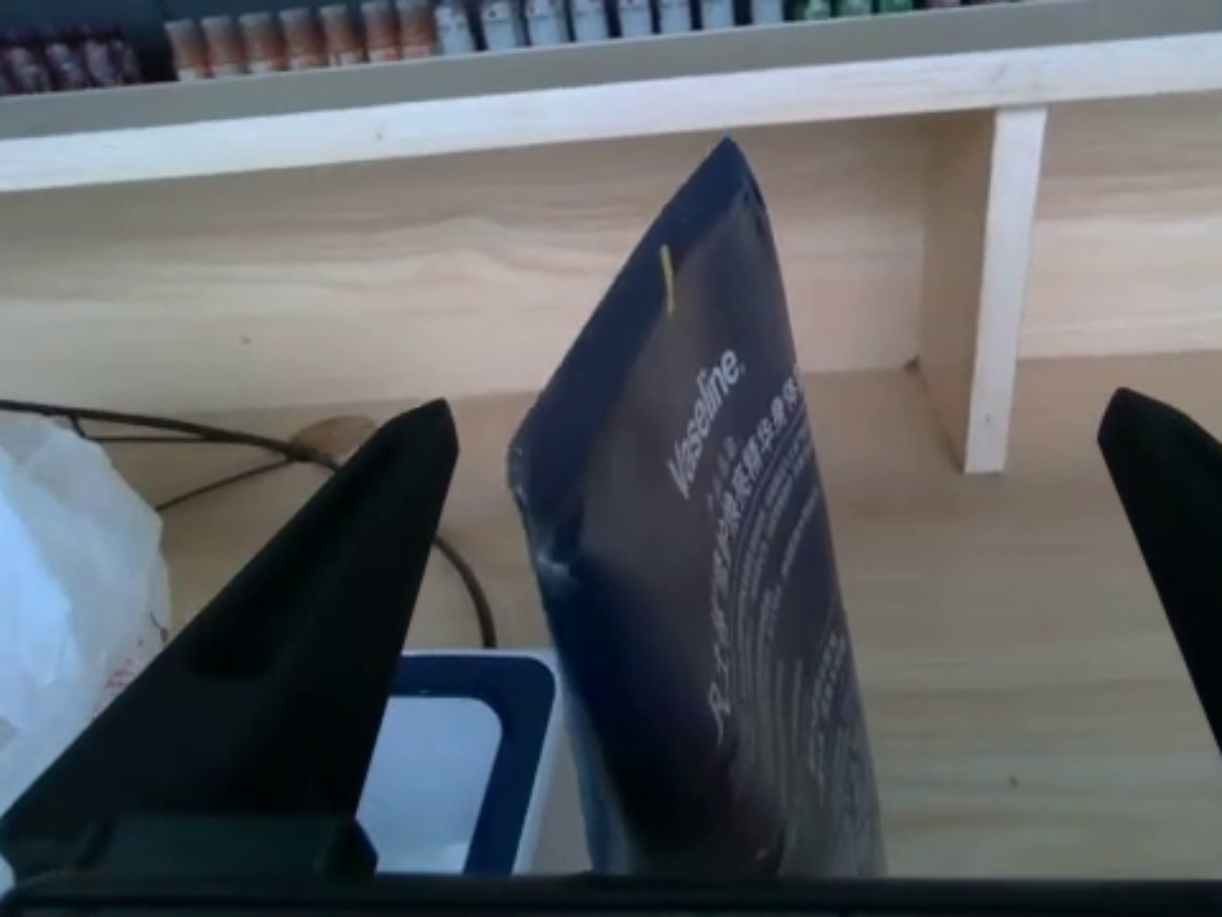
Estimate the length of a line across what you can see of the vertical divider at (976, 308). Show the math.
Physical size ≈ 15.4 cm
Edge pixels: (966, 472), (989, 114)
Size in pixels = √((989 − 966)² + (472 − 114)²) = 359 px
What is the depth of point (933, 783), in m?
0.255
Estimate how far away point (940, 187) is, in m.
0.379
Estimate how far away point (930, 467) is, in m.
0.390
